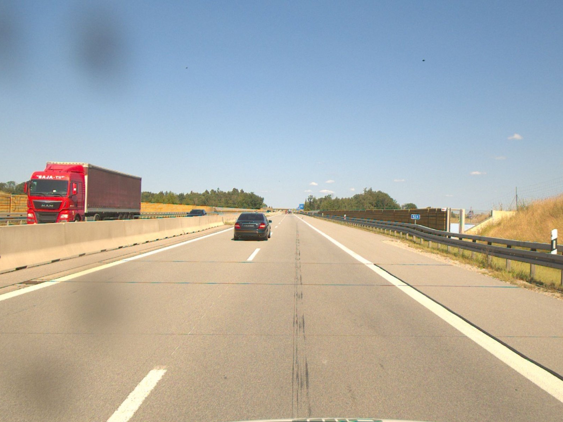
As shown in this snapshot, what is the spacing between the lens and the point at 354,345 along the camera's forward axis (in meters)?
6.49

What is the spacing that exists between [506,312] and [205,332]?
4643 millimetres

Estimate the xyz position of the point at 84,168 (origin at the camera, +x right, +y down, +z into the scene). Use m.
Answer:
(-12.52, -2.54, 36.72)

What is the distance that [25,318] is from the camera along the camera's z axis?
7.94 m

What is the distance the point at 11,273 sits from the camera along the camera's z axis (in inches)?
509

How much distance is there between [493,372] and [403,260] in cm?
1269

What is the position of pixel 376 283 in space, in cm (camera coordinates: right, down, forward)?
(200, 147, 1188)

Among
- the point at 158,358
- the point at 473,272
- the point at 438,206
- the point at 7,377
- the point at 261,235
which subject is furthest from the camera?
the point at 438,206

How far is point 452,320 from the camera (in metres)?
7.97

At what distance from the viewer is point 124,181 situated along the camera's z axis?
44.5m

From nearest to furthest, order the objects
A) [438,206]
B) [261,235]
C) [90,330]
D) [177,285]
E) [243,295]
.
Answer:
[90,330], [243,295], [177,285], [261,235], [438,206]

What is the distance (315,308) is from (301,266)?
676 cm

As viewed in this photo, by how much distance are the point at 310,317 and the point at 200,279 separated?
4.70 metres

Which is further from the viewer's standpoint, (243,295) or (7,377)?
(243,295)

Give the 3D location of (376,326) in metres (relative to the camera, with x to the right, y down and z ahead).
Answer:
(1.25, 1.46, 7.46)

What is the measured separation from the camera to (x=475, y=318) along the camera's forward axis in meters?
8.05

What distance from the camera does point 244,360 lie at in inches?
228

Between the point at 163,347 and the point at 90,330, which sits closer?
the point at 163,347

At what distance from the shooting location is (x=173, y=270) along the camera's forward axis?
14224 millimetres

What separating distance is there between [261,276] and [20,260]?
228 inches

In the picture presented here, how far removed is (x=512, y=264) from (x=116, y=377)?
591 inches

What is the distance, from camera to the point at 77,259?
16.7 meters

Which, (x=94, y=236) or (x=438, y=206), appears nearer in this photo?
(x=94, y=236)
